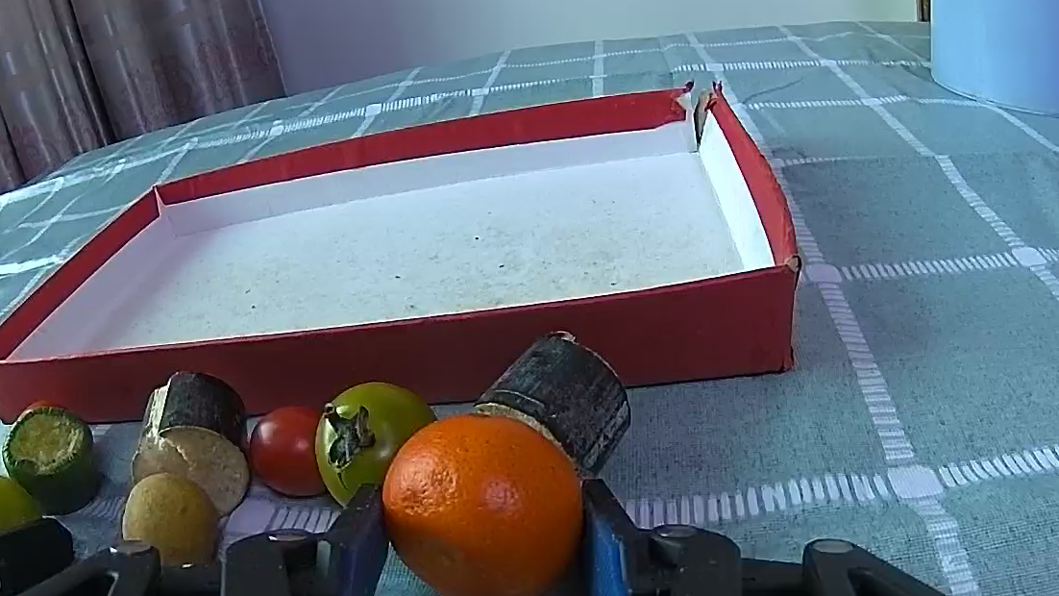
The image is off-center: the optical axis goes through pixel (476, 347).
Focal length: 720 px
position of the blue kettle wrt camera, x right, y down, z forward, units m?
(0.345, -0.201, 0.323)

